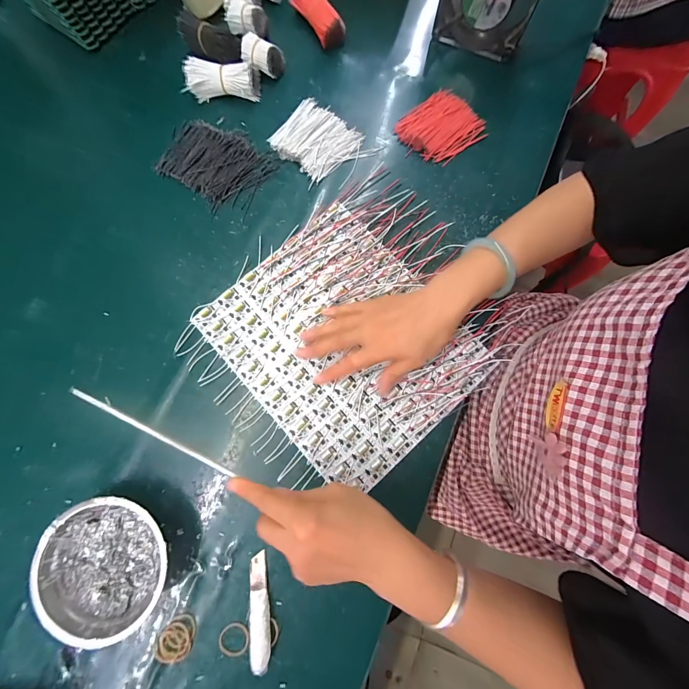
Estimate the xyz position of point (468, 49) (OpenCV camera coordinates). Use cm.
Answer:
(17.7, -42.1, 44.0)

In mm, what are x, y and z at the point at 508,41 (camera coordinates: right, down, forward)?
(224, -413, 421)

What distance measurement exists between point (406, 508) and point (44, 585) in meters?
0.367

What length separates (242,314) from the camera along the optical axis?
0.380m

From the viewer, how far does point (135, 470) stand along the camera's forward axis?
350 mm

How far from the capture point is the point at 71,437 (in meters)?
0.353

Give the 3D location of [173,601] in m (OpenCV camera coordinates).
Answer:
(-0.182, 0.275, 0.330)

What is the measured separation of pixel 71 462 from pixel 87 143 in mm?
409

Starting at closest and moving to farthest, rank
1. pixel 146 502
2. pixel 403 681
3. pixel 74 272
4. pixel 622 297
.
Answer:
1. pixel 622 297
2. pixel 146 502
3. pixel 74 272
4. pixel 403 681

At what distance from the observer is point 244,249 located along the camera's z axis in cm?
39.7

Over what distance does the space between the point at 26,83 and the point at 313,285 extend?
19.80 inches

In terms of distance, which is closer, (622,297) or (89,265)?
(622,297)

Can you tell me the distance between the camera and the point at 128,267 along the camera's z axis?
38.6 centimetres

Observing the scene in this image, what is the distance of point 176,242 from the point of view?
39.6cm

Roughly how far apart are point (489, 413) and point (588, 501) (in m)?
0.207

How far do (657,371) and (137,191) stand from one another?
1.818 ft

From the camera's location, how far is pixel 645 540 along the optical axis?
18.4 cm

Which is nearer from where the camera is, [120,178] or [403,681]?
[120,178]

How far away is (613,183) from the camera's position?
0.957 ft

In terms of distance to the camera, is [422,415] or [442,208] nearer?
[422,415]

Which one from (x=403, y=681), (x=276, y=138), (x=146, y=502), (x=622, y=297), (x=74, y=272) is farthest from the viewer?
(x=403, y=681)

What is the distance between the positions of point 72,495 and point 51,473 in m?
0.035

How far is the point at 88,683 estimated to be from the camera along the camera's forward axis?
1.054 feet
